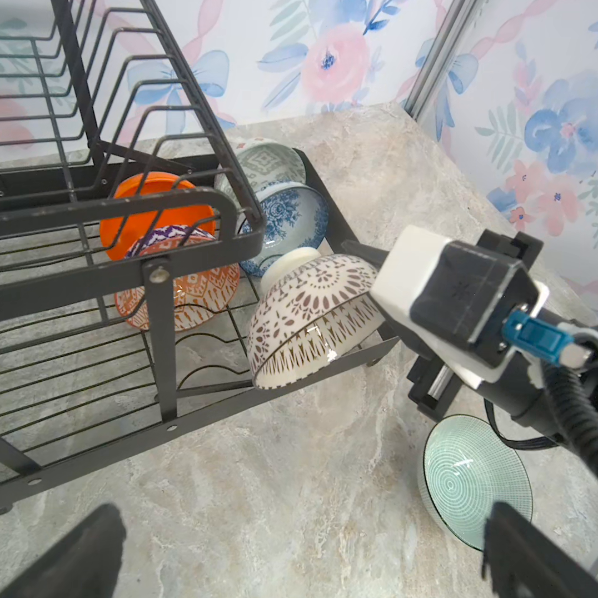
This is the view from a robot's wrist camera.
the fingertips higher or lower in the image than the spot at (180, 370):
lower
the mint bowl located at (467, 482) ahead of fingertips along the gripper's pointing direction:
21.0 centimetres
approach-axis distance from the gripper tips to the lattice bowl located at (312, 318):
11.7 centimetres
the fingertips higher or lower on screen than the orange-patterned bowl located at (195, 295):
lower
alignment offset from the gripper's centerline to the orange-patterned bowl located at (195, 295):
left: 11.5 centimetres / down: 8.5 centimetres
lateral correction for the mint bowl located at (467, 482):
right
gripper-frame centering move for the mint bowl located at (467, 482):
right: 17.5 centimetres / down: 24.1 centimetres
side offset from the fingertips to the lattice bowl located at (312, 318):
right: 0.6 centimetres
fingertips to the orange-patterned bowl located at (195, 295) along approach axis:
31.2 centimetres
